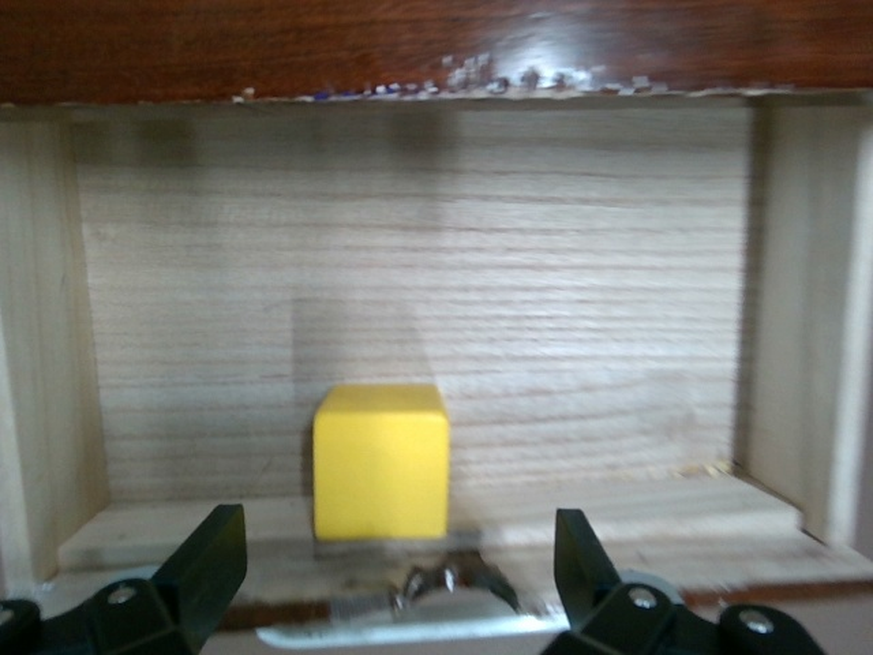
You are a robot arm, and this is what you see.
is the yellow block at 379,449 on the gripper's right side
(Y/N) N
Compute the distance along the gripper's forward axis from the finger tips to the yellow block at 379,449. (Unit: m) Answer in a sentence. The forward offset of the yellow block at 379,449 from the gripper's fingertips along the gripper's pointing direction is 0.032 metres.
